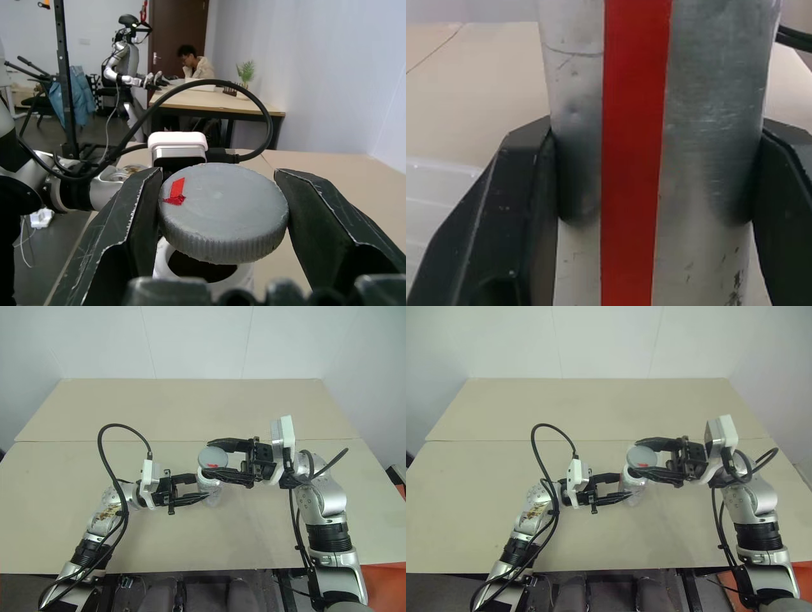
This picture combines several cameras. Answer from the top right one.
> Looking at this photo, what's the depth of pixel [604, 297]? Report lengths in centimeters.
It's 9.3 centimeters away.
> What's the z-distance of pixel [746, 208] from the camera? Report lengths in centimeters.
Around 9.1 centimeters.
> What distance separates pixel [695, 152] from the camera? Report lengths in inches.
3.1 inches.
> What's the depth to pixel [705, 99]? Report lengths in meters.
Estimated at 0.075 meters.
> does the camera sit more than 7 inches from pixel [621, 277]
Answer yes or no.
no
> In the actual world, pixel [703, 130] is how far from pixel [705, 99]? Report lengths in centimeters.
It comes to 0.5 centimeters.
